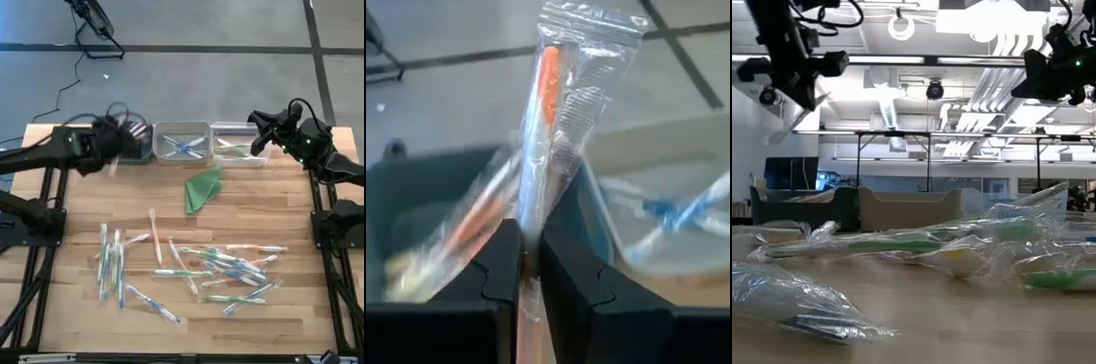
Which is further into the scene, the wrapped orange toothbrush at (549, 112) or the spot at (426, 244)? spot at (426, 244)
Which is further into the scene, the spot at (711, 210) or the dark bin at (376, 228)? spot at (711, 210)
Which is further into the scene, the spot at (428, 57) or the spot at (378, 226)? spot at (428, 57)
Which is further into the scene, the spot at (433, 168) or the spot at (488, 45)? spot at (488, 45)
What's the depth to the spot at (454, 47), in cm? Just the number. 177.8
